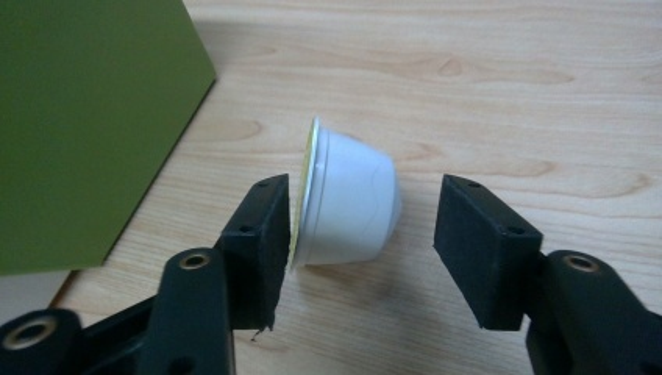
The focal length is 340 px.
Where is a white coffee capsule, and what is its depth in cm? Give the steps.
Location: (347, 200)
Edges: (337, 264), (360, 141)
Span in pixels = sqrt((360 - 337)**2 + (264 - 141)**2) = 125 px
Actual span ~ 3.5 cm
Depth = focal length * actual span / span in pixels = 340 * 3.5 / 125 = 9.5 cm
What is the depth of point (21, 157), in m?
0.105
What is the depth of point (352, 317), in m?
0.118
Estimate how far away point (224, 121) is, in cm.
18.1
